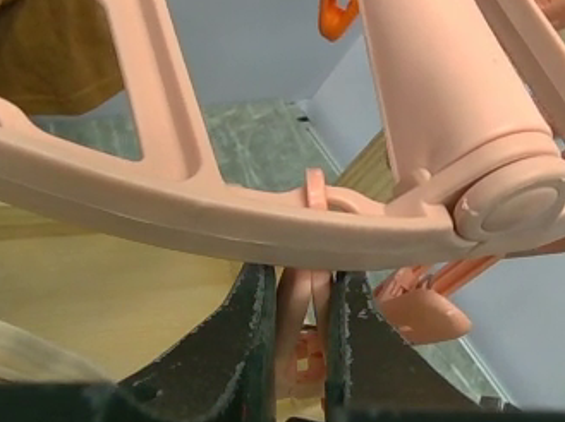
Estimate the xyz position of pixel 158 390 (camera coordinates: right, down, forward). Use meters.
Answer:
(-0.014, 0.020, 0.077)

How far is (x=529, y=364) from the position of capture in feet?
2.60

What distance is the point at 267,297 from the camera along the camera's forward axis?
118 mm

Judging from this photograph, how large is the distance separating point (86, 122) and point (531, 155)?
1.964 ft

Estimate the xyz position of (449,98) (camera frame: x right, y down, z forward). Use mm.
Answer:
(32, -21, 125)

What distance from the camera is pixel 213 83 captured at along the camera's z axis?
762 millimetres

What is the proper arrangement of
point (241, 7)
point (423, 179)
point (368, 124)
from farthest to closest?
point (368, 124), point (241, 7), point (423, 179)

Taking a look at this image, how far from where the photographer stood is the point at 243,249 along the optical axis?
11.5 cm

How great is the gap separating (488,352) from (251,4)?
1.656 feet

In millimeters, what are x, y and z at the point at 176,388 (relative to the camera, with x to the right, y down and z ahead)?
(-12, 20, 78)

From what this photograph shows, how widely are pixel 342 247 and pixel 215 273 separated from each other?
0.52 m

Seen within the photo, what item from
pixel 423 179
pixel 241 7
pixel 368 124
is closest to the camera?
pixel 423 179

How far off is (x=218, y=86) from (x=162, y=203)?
68.3 centimetres

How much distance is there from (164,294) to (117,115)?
0.682 feet

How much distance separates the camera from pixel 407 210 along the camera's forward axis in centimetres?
12.5

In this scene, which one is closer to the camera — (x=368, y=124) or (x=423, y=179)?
(x=423, y=179)

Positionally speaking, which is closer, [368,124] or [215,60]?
[215,60]

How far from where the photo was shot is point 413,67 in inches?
5.15

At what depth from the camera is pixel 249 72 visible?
2.583 ft

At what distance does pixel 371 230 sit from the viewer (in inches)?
4.65

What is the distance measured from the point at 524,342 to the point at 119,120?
52.8 centimetres

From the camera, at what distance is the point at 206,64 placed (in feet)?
2.38
